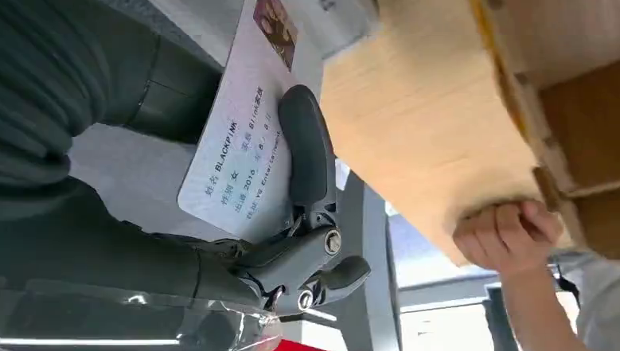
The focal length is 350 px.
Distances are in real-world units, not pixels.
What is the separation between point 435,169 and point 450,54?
0.13 meters

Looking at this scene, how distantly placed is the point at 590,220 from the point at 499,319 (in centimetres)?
349.9

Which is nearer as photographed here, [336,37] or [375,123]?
[336,37]

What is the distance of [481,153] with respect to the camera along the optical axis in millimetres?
304

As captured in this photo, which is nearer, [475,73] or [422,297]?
[475,73]

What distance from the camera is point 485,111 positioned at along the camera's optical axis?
0.26 meters

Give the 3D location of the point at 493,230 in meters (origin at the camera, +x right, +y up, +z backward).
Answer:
(0.194, -0.058, -0.360)

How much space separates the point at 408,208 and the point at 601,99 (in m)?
0.27

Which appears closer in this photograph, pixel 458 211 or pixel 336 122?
pixel 336 122

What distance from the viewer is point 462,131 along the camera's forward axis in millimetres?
281

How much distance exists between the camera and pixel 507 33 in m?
0.10

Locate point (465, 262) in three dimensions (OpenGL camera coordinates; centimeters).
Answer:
(23.7, -13.3, -52.4)

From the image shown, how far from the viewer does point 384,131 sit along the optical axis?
11.11 inches

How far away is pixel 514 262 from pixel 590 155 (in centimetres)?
29.5

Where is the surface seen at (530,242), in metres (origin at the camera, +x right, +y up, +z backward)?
(0.227, -0.069, -0.351)

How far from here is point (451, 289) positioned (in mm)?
3220

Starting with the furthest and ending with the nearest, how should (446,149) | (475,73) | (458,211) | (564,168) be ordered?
1. (458,211)
2. (446,149)
3. (475,73)
4. (564,168)

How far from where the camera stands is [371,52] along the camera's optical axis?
0.717 feet

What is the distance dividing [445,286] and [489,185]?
3.28m

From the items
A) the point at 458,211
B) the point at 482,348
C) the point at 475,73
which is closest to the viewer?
the point at 475,73

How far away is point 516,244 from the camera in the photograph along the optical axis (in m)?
0.35

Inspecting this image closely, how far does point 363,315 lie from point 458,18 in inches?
42.90

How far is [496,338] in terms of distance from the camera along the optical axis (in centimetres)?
295.9
